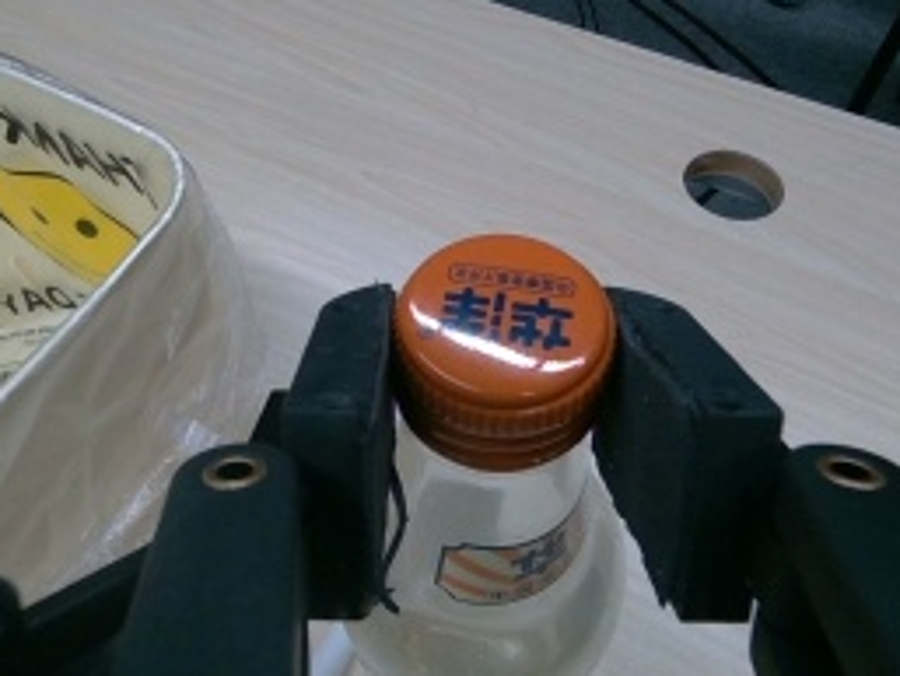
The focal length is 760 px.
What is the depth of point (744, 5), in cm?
152.7
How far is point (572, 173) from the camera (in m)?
0.395
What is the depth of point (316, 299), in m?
0.353
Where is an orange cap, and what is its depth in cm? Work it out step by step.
Location: (506, 323)
Opposite edges: (400, 352), (611, 352)
Size in pixels = 611 - 400 = 211 px
Physical size ≈ 2.4 cm
Distance from the camera = focal length * physical size / size in pixels = 760 * 2.4 / 211 = 8.6 cm
